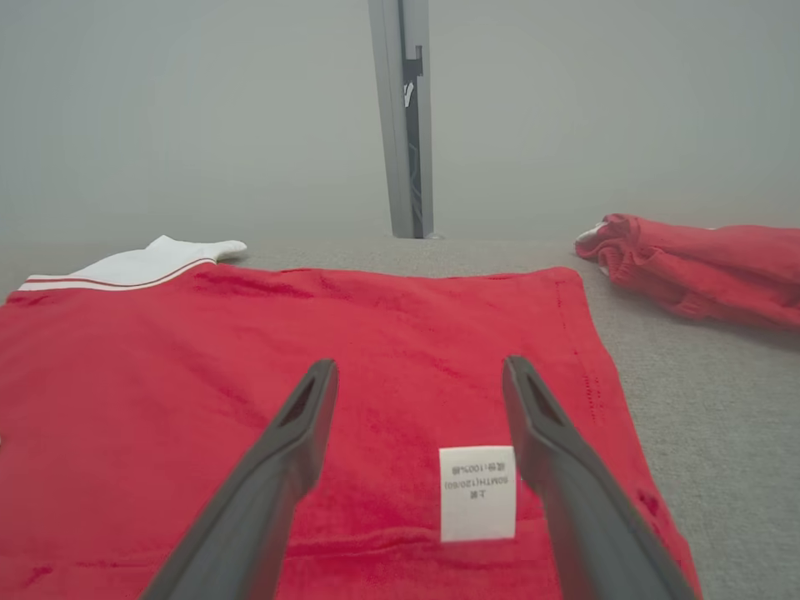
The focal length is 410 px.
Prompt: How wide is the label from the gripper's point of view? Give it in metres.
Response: About 0.026 meters.

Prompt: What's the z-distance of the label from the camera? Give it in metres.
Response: Approximately 0.142 meters.

